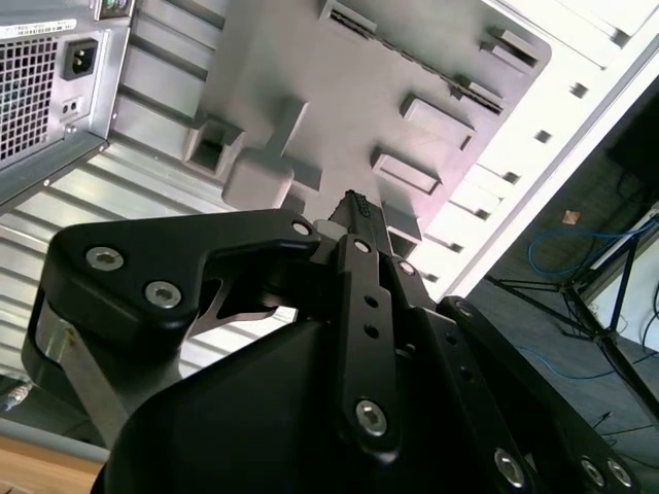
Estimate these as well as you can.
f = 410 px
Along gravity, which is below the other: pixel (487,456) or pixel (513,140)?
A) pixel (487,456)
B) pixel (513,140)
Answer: B) pixel (513,140)
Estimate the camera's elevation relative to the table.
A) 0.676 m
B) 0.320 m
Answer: B) 0.320 m
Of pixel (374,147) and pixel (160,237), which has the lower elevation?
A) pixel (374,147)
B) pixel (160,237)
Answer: A) pixel (374,147)
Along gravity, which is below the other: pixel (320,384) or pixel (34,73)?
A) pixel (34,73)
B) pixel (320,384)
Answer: A) pixel (34,73)
